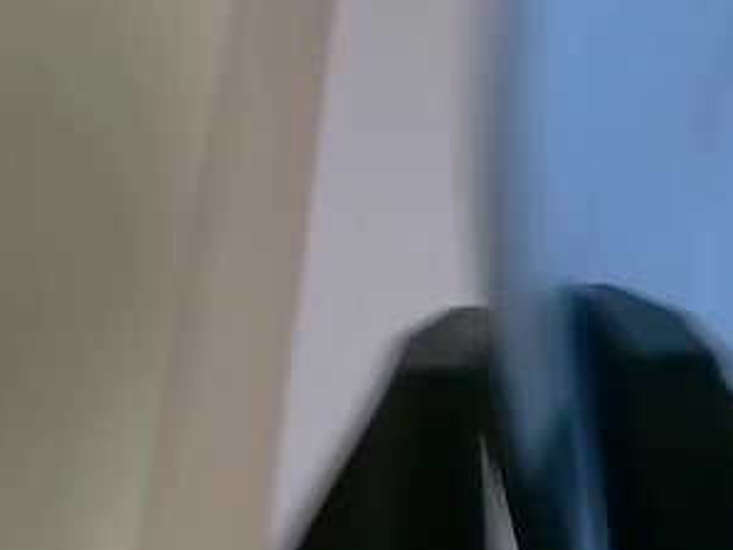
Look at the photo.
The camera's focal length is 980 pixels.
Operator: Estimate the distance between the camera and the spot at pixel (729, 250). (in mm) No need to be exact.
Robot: 112 millimeters
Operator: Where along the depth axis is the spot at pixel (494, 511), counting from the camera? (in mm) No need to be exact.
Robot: 68 millimeters
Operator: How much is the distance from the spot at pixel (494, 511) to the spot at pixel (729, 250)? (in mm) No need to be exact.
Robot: 58 millimeters
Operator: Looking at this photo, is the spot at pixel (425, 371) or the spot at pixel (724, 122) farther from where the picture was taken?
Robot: The spot at pixel (724, 122)
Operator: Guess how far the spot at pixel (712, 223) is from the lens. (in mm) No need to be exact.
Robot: 111 millimeters
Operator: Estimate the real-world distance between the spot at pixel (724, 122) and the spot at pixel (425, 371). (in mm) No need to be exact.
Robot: 58 millimeters
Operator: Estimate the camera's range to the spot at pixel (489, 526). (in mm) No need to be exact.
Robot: 66 millimeters
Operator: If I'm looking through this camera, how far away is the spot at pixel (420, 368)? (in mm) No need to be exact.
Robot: 78 millimeters
